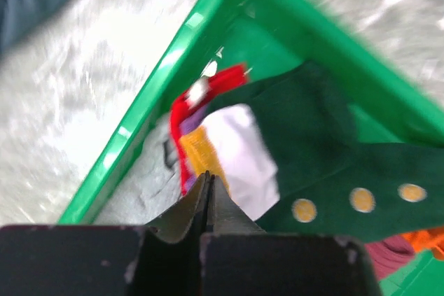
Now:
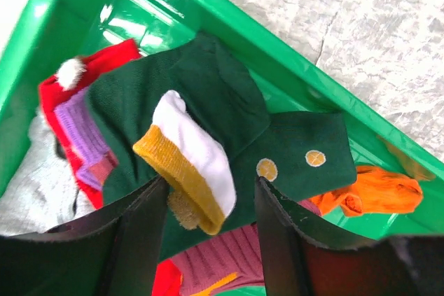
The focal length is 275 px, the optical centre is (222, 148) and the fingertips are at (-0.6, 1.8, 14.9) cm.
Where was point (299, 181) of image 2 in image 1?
[394, 215]
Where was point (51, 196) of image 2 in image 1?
[150, 203]
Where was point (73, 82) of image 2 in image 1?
[199, 101]
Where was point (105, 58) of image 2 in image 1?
[221, 80]
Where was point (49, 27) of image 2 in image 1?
[189, 53]
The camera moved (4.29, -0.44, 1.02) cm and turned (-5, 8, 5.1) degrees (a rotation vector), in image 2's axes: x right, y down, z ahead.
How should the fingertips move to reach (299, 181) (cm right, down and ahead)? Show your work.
Same point in image 1: (394, 215)
Lens distortion: small
Corrected for the turn = (394, 215) rotated by (5, -8, -5.1) degrees = (346, 174)
Shift in x = 346 - 299 = 47 px
Pixels from centre = 346 - 222 = 124 px
Depth = (focal length × move right - pixels from centre × move ahead) / shift = (275 × 4.29 - 124 × 1.02) / 47 = (1179.75 - 126.48) / 47 = 1053.27 / 47 = 22.4 cm
Right of the camera = (x - centre x) × depth / focal length = (299 - 222) × 22.4 / 275 = 6.3 cm
Down from the camera = (y - centre y) × depth / focal length = (181 - 148) × 22.4 / 275 = 2.7 cm
Offset = (right, down, depth) - fingertips = (6.3, 2.7, 22.4) - (-0.6, 1.8, 14.9) = (6.9, 0.9, 7.5) cm
Between the fingers? no
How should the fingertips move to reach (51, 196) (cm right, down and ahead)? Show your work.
Same point in image 1: (150, 203)
Lens distortion: small
Corrected for the turn = (150, 203) rotated by (5, -8, -5.1) degrees = (113, 188)
Shift in x = 113 - 51 = 62 px
Pixels from centre = 113 - 222 = -109 px
Depth = (focal length × move right - pixels from centre × move ahead) / shift = (275 × 4.29 - (-109) × 1.02) / 62 = (1179.75 - (-111.18)) / 62 = 1290.93 / 62 = 20.8 cm
Right of the camera ≈ -13.1 cm
Down from the camera ≈ 3.7 cm
Offset = (right, down, depth) - fingertips = (-13.1, 3.7, 20.8) - (-0.6, 1.8, 14.9) = (-12.5, 1.9, 5.9) cm
Between the fingers? no
